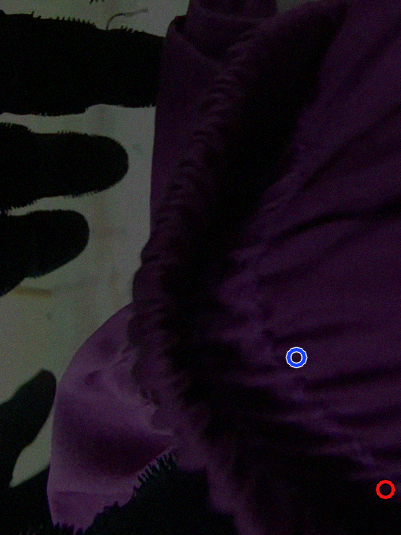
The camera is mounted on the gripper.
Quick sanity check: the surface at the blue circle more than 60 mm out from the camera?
Yes
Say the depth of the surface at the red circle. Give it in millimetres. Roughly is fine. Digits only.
74
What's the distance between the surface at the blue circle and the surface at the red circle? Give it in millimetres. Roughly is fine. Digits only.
20
